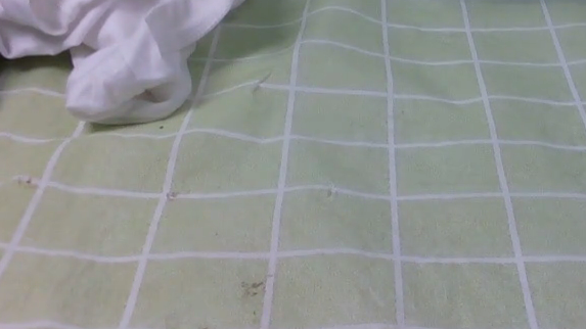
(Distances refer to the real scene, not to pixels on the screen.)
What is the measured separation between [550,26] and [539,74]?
2.10 inches

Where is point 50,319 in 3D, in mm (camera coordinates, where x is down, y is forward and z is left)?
(52, 332, 81)

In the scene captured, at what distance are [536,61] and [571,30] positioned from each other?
0.143 feet

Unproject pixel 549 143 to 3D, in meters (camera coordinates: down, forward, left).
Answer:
(-0.009, 0.413, -0.117)

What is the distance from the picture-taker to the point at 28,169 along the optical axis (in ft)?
1.328

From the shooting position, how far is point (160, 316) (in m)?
0.331

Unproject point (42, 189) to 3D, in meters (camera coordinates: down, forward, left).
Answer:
(0.010, 0.392, 0.099)

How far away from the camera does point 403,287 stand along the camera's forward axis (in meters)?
0.338

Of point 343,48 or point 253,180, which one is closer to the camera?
point 253,180

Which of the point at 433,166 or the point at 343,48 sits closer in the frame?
the point at 433,166

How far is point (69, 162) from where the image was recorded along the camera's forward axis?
0.408 meters

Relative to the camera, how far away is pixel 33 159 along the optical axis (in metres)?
0.410

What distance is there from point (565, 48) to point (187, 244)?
9.58 inches

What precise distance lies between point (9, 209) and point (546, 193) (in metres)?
0.216

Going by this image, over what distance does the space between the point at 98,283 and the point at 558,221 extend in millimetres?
178

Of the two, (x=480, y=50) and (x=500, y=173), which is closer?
(x=500, y=173)

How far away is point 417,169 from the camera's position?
400 millimetres

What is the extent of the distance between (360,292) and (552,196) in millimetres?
100

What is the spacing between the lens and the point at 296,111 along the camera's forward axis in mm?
438

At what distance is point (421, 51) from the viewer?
487mm

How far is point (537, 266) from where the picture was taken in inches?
13.64
